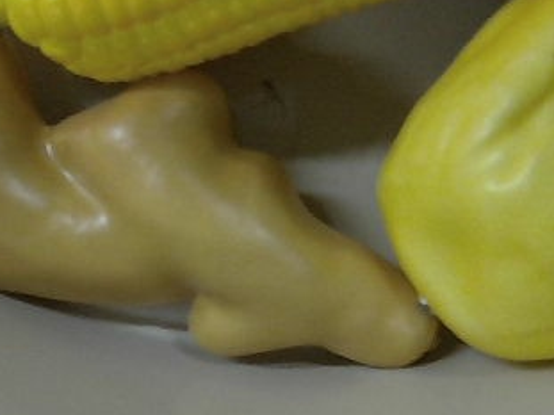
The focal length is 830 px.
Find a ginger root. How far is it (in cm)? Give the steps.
Pixel: (130, 202)
Endpoints: (70, 302), (168, 76)
Size in the image = sqrt((168 - 70)^2 + (302 - 76)^2) = 246 px
Physical size ≈ 4.7 cm
Depth = focal length * physical size / size in the image = 830 * 4.7 / 246 = 15.9 cm
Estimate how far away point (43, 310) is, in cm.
17.1
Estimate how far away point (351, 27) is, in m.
0.174
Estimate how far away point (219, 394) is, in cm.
16.0
